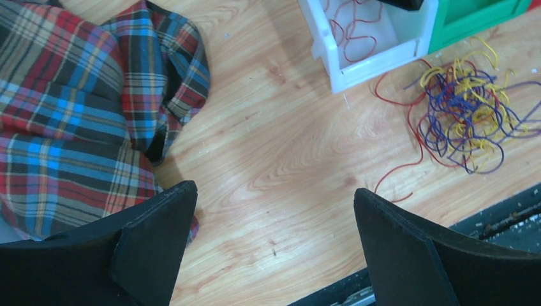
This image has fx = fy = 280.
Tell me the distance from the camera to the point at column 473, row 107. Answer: 32.0 cm
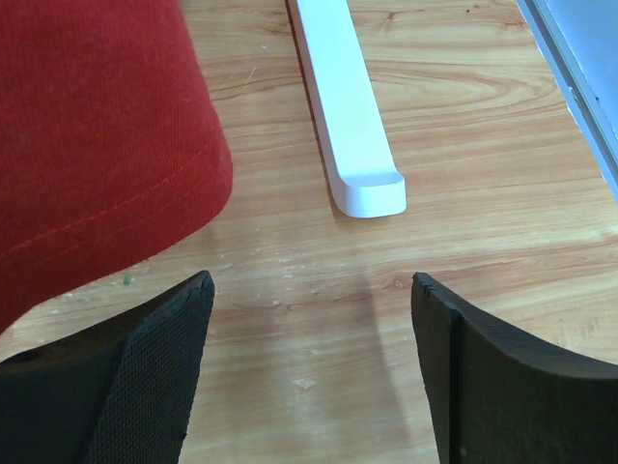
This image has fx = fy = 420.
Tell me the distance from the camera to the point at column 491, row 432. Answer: 7.6 cm
